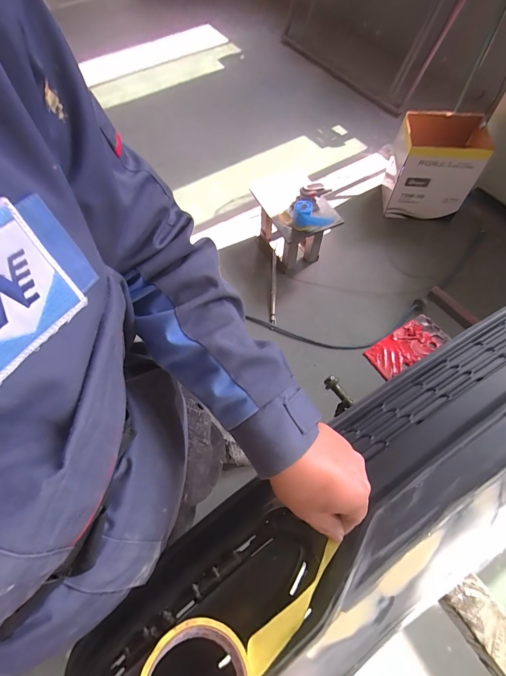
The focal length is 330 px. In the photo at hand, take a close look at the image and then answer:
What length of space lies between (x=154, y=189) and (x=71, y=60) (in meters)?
0.090

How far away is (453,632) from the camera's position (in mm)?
926

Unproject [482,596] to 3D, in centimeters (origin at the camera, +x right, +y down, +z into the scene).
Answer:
(22.6, 25.5, 32.2)

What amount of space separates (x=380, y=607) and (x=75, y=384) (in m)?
0.324

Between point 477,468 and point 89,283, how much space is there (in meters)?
0.373

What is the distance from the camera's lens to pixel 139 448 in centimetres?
28.6

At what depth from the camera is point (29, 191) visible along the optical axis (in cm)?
15.4

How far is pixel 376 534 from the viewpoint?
303 millimetres

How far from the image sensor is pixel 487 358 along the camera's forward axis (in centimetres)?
39.9

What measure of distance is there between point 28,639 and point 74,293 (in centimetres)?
24.8

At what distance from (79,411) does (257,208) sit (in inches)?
63.88

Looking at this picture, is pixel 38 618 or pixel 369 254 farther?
pixel 369 254

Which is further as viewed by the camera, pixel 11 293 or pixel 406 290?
pixel 406 290

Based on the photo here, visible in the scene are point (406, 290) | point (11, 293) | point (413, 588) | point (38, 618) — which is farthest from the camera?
point (406, 290)

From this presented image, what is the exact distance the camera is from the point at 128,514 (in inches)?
10.57

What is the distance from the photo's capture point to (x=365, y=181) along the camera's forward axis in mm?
1672

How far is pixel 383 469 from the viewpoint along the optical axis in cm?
33.5

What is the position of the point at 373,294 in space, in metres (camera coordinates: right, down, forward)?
(0.537, -0.195, 1.452)

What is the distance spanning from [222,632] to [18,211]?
34.6 centimetres

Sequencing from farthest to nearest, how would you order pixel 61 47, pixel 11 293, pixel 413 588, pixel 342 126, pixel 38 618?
pixel 342 126 > pixel 413 588 > pixel 38 618 > pixel 61 47 > pixel 11 293

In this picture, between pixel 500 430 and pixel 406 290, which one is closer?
pixel 500 430

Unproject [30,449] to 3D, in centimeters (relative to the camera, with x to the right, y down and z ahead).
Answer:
(-11.6, 5.8, 17.1)

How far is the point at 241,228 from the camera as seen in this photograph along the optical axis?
175.6 centimetres
